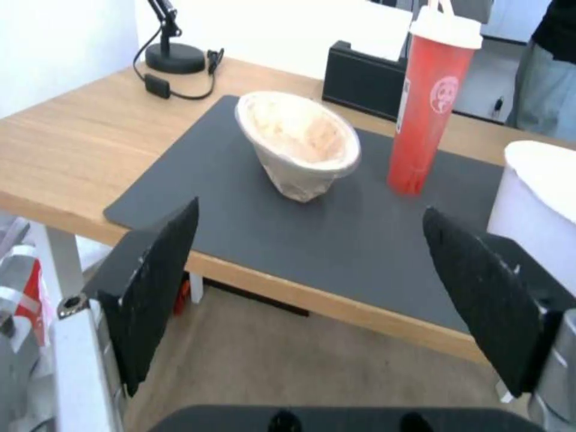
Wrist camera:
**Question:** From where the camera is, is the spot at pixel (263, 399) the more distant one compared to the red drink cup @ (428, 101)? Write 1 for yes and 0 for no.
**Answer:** 1

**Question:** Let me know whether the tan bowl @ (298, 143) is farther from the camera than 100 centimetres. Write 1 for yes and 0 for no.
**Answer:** 0

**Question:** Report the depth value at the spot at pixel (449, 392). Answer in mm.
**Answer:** About 1133 millimetres

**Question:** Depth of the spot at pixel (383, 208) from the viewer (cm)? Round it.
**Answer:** About 42 centimetres

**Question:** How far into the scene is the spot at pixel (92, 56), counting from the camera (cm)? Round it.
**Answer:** About 92 centimetres

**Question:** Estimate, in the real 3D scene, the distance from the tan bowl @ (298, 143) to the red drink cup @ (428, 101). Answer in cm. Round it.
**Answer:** About 19 centimetres

